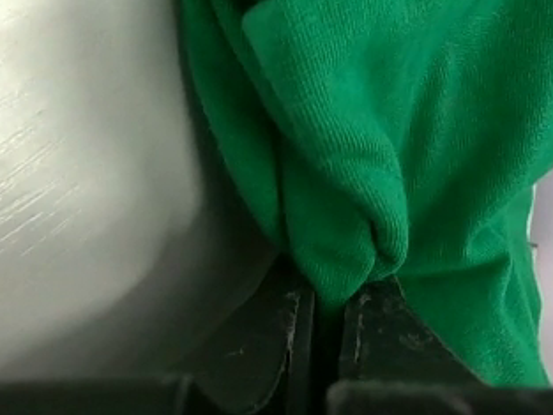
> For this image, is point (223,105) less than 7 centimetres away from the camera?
No.
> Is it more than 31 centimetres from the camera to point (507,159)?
No.
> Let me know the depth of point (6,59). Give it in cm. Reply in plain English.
Measured from the camera, point (6,59) is 8.0 centimetres away.
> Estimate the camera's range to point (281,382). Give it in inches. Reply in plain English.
Point (281,382) appears at a camera distance of 3.0 inches.
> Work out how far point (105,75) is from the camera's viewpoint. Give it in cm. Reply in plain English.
In camera coordinates, point (105,75) has a depth of 9.6 centimetres.
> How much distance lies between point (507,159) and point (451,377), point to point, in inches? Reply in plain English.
The distance of point (507,159) from point (451,377) is about 2.7 inches.
